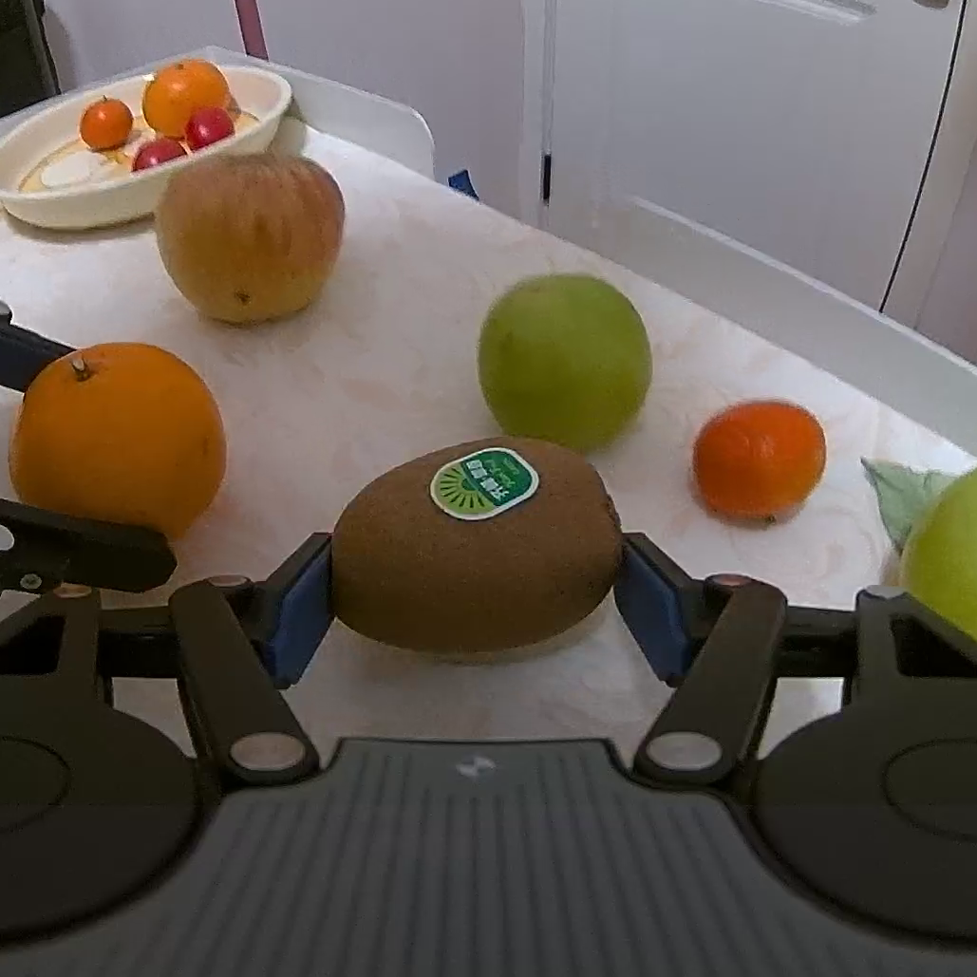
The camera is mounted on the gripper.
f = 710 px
distance from camera to the white door near <749, 12>?
Approximately 96.7 centimetres.
quick check: the table near <387, 288> or the kiwi near <474, 544> closer to cam?
The kiwi.
10 centimetres wide hole, the kiwi near <474, 544> pass or not
Yes.
Give an estimate of the distance between the white door near <749, 12> and the kiwi near <474, 544>.
Approximately 114.7 centimetres.
